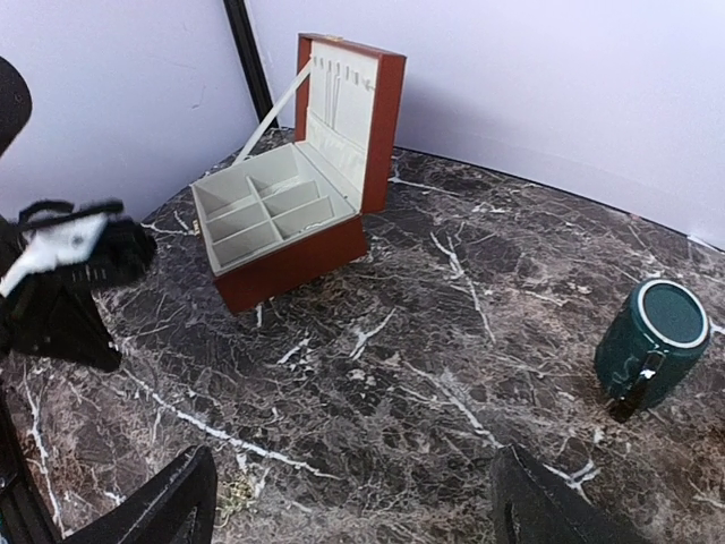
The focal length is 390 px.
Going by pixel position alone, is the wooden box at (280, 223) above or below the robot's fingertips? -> The wooden box at (280, 223) appears above the robot's fingertips in the image.
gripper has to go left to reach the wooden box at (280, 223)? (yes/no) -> Yes
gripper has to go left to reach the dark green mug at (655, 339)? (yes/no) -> No
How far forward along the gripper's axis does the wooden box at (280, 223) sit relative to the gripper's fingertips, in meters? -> The wooden box at (280, 223) is 0.397 meters ahead.
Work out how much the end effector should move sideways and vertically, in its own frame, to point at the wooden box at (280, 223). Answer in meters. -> To line the gripper up with the wooden box at (280, 223) in its own frame, it should move 0.092 meters left and 0.064 meters down.
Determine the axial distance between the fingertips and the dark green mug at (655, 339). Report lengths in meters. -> The dark green mug at (655, 339) is 0.120 meters ahead.
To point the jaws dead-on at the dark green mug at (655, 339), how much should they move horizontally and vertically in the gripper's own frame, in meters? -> The in-plane displacement from the gripper axis to the dark green mug at (655, 339) amounts to 0.224 meters right and 0.054 meters down.
